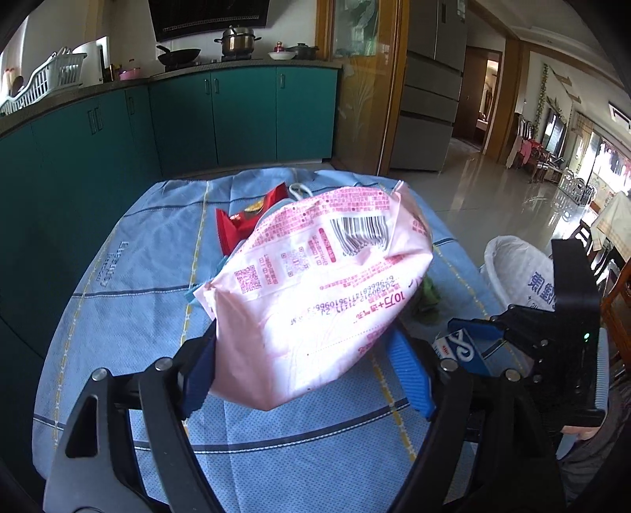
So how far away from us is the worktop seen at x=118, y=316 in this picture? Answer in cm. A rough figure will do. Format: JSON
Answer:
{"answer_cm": 19}
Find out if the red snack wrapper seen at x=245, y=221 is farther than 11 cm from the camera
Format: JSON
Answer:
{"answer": true}
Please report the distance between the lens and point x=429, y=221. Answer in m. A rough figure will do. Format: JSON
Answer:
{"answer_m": 0.34}
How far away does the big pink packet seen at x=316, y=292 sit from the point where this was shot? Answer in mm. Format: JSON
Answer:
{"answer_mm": 101}
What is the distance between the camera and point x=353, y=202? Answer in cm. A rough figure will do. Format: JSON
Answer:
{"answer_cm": 10}
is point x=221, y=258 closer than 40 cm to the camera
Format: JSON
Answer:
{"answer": true}
